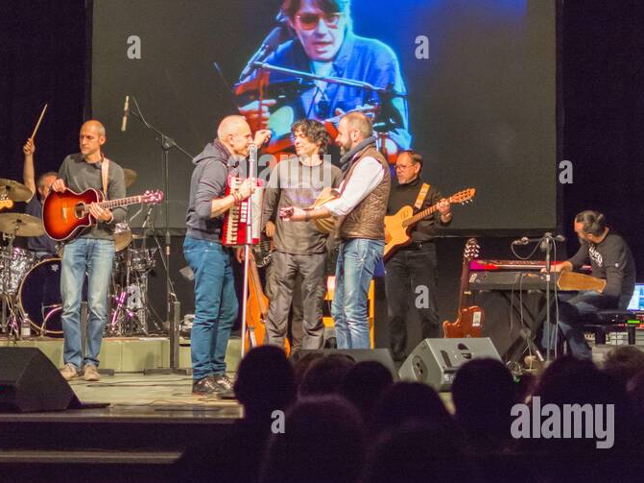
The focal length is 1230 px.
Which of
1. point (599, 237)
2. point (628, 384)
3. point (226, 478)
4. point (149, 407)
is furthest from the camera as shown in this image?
point (599, 237)

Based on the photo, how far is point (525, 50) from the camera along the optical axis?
35.8 feet

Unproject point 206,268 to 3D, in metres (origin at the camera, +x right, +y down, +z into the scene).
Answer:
(-0.70, 0.16, 7.43)

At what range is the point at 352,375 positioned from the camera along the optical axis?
15.0 ft

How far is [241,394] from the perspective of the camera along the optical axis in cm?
422

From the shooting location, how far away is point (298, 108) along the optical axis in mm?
10970

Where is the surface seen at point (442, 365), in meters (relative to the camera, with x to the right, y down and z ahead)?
(0.72, 0.74, 7.41)

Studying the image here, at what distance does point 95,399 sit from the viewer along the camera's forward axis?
286 inches

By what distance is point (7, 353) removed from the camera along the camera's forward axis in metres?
6.40

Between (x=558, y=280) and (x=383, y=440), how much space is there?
19.4 feet

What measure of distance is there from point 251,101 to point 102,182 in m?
3.10

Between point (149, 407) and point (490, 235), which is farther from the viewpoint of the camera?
point (490, 235)

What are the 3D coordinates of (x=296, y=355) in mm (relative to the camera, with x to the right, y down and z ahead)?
(-149, 653, 7041)

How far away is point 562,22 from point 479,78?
2.95ft

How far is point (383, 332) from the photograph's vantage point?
10730 mm

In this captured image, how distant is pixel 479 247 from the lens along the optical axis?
11.0 meters

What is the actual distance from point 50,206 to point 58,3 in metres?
4.48

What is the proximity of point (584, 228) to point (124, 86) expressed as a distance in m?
4.26

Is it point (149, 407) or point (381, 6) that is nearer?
point (149, 407)

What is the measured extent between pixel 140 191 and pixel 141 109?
2.42ft

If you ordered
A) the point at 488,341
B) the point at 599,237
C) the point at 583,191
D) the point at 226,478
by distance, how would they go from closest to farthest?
the point at 226,478
the point at 488,341
the point at 599,237
the point at 583,191

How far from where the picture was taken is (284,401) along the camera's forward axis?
4.31 meters

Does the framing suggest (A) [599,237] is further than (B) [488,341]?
Yes
